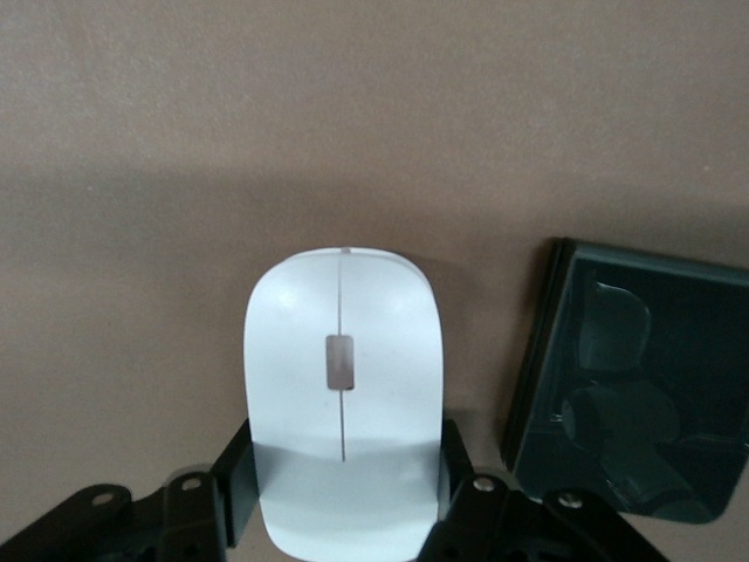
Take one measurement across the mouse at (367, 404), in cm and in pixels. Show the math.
True size ≈ 5.7 cm
Opposite edges: (247, 404), (441, 404)
Size in the image = 441 − 247 = 194 px
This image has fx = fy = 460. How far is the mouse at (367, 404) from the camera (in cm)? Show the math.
Depth = focal length × true size ÷ size in the image = 460 × 5.7 ÷ 194 = 13.5 cm
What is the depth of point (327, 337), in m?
0.127
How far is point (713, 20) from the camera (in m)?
0.124
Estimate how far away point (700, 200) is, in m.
0.135
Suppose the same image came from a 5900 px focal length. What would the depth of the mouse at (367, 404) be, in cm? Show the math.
Depth = focal length × true size ÷ size in the image = 5900 × 5.7 ÷ 194 = 173.4 cm
